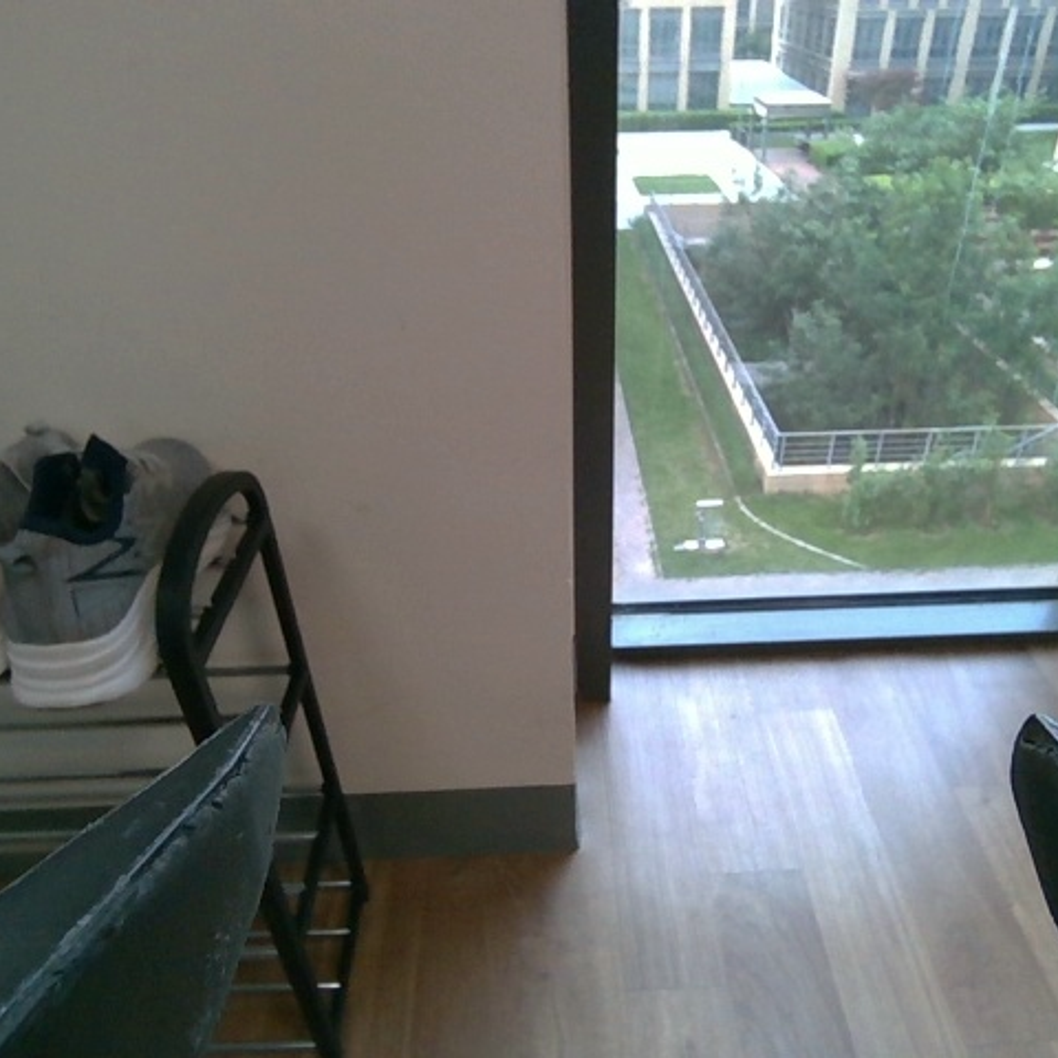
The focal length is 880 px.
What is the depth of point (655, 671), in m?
1.225
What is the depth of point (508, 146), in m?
0.546
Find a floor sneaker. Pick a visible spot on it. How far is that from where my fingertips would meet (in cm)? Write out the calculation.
Where the fingertips would meet: at (646, 736), depth ≈ 10.0 cm
Floor sneaker: at (80, 560), depth ≈ 50.2 cm
Forward = object depth - fingertip depth = 50.2 - 10.0 = 40.2 cm
Right of the fingertips ≈ -29.4 cm
Down from the fingertips ≈ -1.0 cm
Straight-line distance = √(forward² + right² + down²) = √(40.2² + (-29.4)² + (-1.0)²) = 49.8 cm
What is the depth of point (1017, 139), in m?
0.886
